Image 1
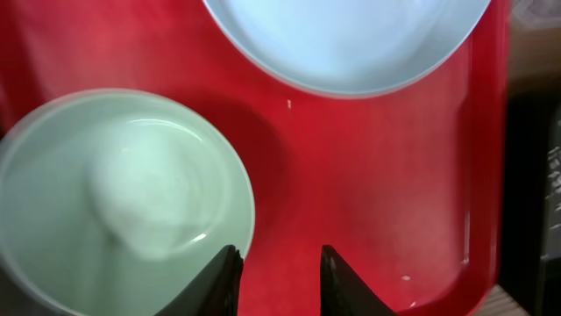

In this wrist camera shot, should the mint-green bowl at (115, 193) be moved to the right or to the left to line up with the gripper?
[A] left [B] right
B
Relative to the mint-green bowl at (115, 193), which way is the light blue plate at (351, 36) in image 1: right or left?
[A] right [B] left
A
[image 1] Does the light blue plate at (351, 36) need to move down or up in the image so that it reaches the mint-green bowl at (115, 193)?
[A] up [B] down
B
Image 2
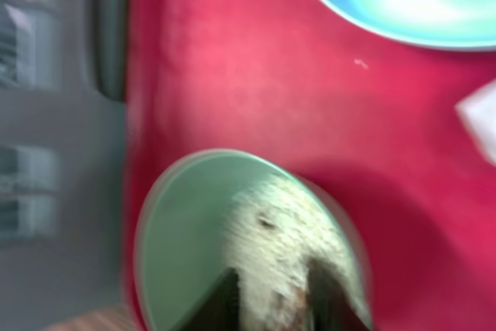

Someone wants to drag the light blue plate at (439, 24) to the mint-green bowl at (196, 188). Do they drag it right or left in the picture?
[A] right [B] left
B
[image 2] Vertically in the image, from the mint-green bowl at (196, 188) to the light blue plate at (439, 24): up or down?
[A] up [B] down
A
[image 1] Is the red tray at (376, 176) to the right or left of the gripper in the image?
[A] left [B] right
B
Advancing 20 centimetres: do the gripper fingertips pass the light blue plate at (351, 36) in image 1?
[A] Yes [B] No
A
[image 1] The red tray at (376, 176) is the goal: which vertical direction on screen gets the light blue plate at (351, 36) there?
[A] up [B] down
B
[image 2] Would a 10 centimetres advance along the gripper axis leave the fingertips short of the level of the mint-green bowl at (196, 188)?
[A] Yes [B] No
B
